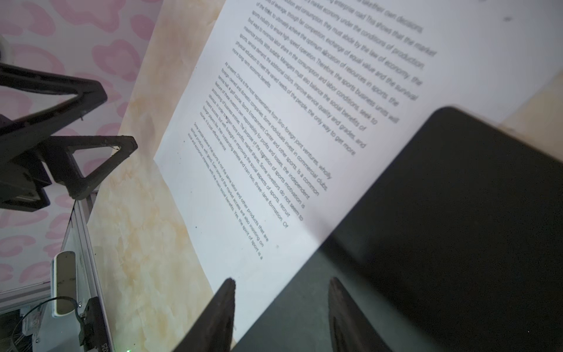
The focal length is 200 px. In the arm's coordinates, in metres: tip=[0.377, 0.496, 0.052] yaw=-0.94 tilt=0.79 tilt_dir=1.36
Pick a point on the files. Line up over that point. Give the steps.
Files: at (274, 122)
Where the gripper would land: (309, 266)
Error right in the picture: about -0.026 m
Error up in the picture: about 0.093 m
Picture right, in the arm's axes = (cos(yaw), sin(yaw)) = (cos(-0.94), sin(-0.94)) = (0.590, -0.808)
Picture up, in the arm's axes = (-sin(yaw), cos(yaw)) = (0.808, 0.590)
Move = error right * picture right + error up * picture up = -0.026 * (0.590, -0.808) + 0.093 * (0.808, 0.590) = (0.060, 0.076) m
Target = tip + move = (0.377, 0.496) + (0.060, 0.076) = (0.437, 0.572) m
Distance to move = sqrt(0.060^2 + 0.076^2) = 0.097 m
Lined up already (within 0.02 m)? 0.097 >= 0.02, so no
